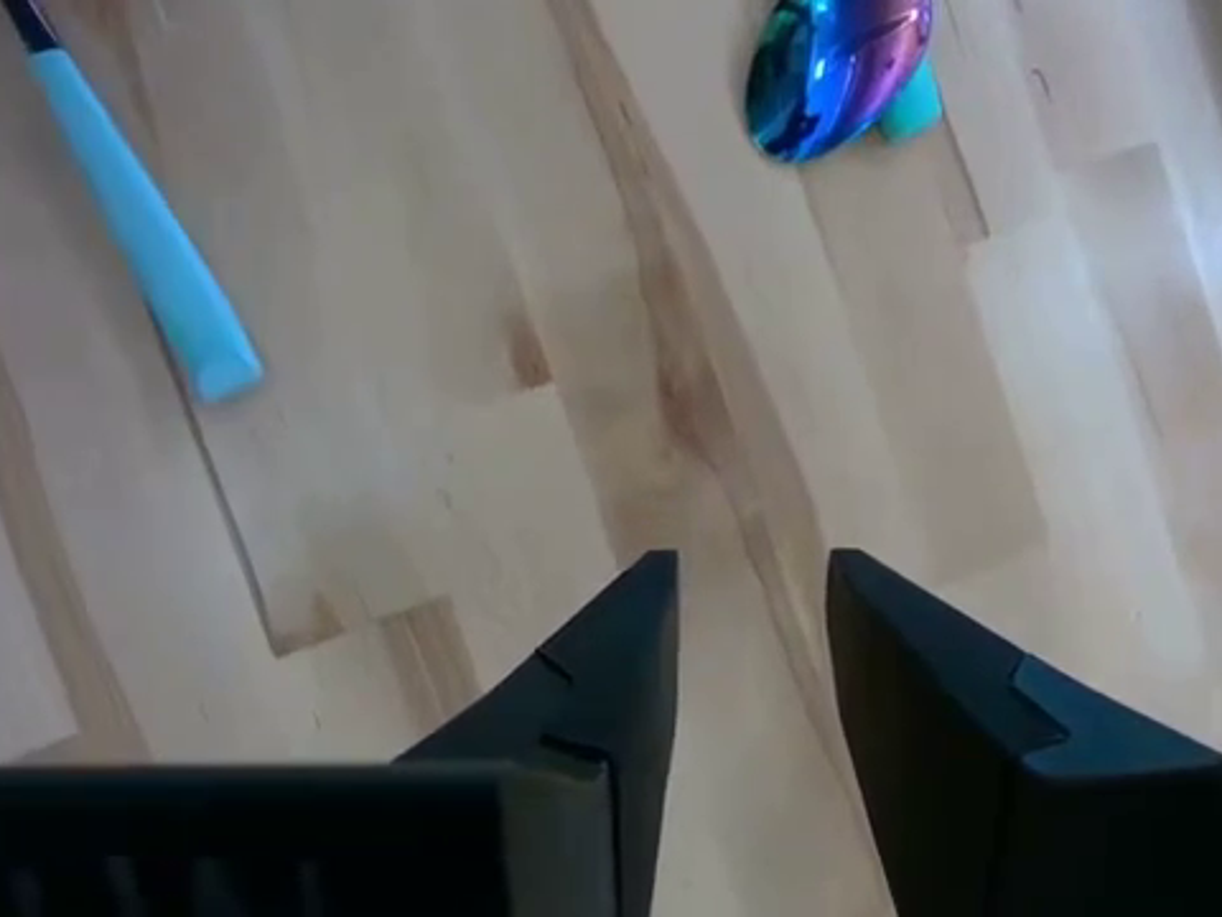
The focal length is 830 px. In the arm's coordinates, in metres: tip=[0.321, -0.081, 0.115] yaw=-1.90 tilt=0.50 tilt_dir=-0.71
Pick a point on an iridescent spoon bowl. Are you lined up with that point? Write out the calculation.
Iridescent spoon bowl: pixel (833, 72)
Going straight down, the gripper lands at: (645, 566)
Error right in the image ≈ 0.051 m
Error up in the image ≈ 0.140 m
Image right, in the arm's axes = (cos(yaw), sin(yaw)) = (cos(-1.90), sin(-1.90)) = (-0.323, -0.946)
Image up, in the arm's axes = (-sin(yaw), cos(yaw)) = (0.946, -0.323)
Move = error right * image right + error up * image up = 0.051 * (-0.323, -0.946) + 0.140 * (0.946, -0.323) = (0.116, -0.093) m
New position = tip + move = (0.321, -0.081) + (0.116, -0.093) = (0.437, -0.174) m
Distance to move = sqrt(0.116^2 + (-0.093)^2) = 0.149 m
Lined up (within 0.02 m)? 0.149 >= 0.02, so no
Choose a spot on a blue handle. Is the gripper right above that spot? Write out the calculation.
Blue handle: pixel (138, 230)
Going straight down, the gripper lands at: (645, 566)
Error right in the image ≈ -0.126 m
Error up in the image ≈ 0.080 m
Image right, in the arm's axes = (cos(yaw), sin(yaw)) = (cos(-1.90), sin(-1.90)) = (-0.323, -0.946)
Image up, in the arm's axes = (-sin(yaw), cos(yaw)) = (0.946, -0.323)
Move = error right * image right + error up * image up = -0.126 * (-0.323, -0.946) + 0.080 * (0.946, -0.323) = (0.116, 0.093) m
New position = tip + move = (0.321, -0.081) + (0.116, 0.093) = (0.437, 0.012) m
Distance to move = sqrt(0.116^2 + 0.093^2) = 0.149 m
Lined up (within 0.02 m)? 0.149 >= 0.02, so no
